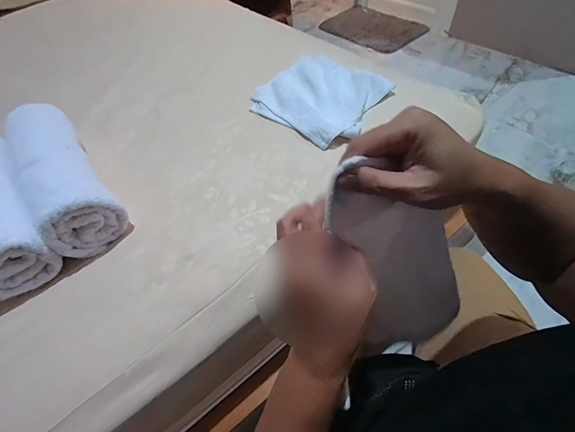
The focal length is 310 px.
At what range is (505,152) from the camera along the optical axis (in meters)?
1.168

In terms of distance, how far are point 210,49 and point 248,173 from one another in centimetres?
68.3

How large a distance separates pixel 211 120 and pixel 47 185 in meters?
0.314

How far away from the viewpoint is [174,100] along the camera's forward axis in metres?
0.715

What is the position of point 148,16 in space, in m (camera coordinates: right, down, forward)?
(-0.577, -0.830, 1.273)

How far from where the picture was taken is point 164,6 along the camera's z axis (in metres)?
1.247

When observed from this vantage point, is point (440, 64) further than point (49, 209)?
Yes

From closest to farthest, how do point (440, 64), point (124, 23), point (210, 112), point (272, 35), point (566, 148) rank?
point (210, 112), point (272, 35), point (566, 148), point (124, 23), point (440, 64)

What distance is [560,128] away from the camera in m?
1.162

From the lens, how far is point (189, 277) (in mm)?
444

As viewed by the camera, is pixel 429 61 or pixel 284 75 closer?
pixel 284 75

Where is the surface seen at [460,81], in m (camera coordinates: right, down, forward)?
(0.839, -0.652, 1.484)

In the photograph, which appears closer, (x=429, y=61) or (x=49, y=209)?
(x=49, y=209)

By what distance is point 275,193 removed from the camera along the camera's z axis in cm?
50.9

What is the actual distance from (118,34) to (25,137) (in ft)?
3.188

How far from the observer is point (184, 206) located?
1.666ft

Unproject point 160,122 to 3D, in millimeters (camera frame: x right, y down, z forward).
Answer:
(-278, -205, 670)

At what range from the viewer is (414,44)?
1.558 meters

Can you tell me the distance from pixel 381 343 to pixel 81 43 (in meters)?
1.482

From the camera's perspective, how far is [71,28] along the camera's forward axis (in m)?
1.187

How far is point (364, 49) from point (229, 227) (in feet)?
5.241

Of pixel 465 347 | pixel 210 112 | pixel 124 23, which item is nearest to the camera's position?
pixel 465 347

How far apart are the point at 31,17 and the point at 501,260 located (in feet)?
5.350
